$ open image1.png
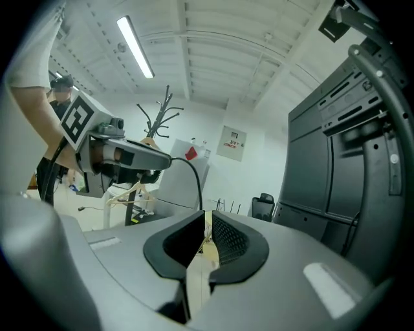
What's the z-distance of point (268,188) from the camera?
Roughly 171 cm
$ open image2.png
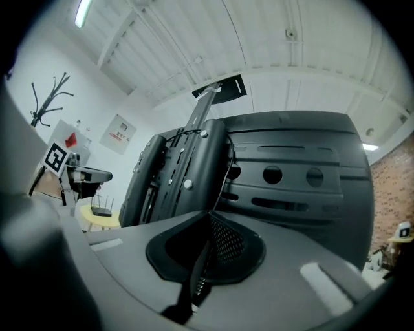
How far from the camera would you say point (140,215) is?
Roughly 24 cm
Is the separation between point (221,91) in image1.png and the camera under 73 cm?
No
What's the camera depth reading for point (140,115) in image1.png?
Roughly 189 cm
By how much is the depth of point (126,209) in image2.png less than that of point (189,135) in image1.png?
164 cm
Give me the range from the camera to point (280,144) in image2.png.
Roughly 21 cm
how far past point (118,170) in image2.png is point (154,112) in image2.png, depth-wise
Roughly 51 cm
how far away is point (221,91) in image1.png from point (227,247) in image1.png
Roughly 233 cm
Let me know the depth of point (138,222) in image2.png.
Roughly 24 cm
